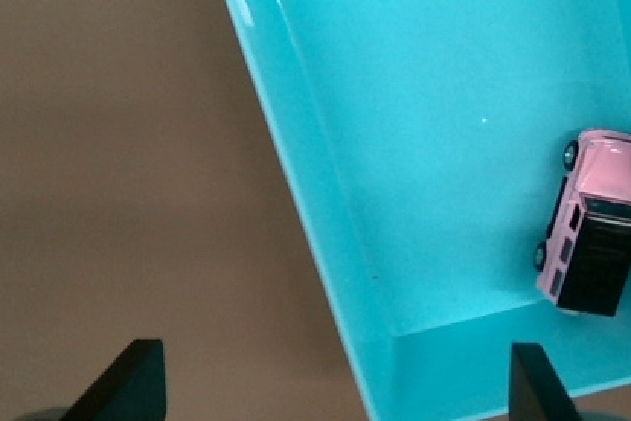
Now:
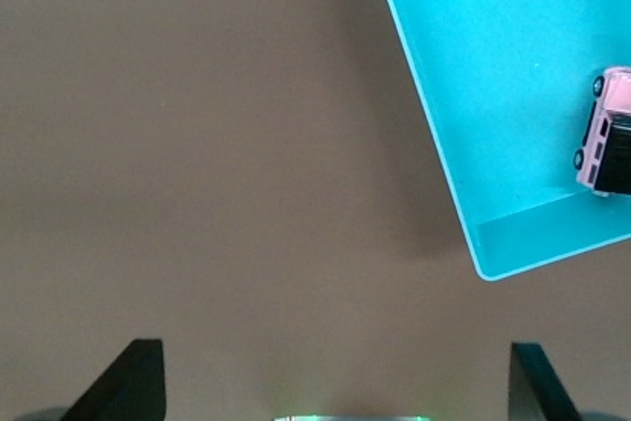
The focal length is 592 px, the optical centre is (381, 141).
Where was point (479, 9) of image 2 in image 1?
[401, 38]
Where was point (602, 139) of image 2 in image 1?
[572, 234]
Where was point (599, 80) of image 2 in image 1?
[572, 146]
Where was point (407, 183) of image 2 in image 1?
[299, 276]
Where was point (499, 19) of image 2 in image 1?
[430, 52]
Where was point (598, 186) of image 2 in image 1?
[563, 302]
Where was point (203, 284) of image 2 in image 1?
[16, 397]
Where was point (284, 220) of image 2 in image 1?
[127, 316]
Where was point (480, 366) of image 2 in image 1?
out of view
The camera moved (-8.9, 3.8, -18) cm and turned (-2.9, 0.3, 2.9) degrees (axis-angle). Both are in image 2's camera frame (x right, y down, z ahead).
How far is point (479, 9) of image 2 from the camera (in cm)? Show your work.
In image 1: (401, 38)
Lens distortion: small
With the camera's turn undone = (401, 38) rotated by (2.9, -0.3, -2.9) degrees = (392, 6)
Shift in x = 392 - 479 = -87 px
Pixels from centre = 392 - 381 = 11 px
Depth = (focal length * move right - pixels from centre * move ahead) / shift = (592 * (-8.9) - 11 * (-18)) / (-87) = (-5268.8 - (-198)) / (-87) = -5070.8 / (-87) = 58.3 cm
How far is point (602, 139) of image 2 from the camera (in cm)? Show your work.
In image 1: (572, 234)
Lens distortion: small
With the camera's turn undone = (572, 234) rotated by (2.9, -0.3, -2.9) degrees = (571, 194)
Shift in y = 194 - 139 = 55 px
Pixels from centre = 194 - 141 = 53 px
Depth = (focal length * move down - pixels from centre * move ahead) / shift = (592 * 3.8 - 53 * (-18)) / 55 = (2249.6 - (-954)) / 55 = 3203.6 / 55 = 58.2 cm
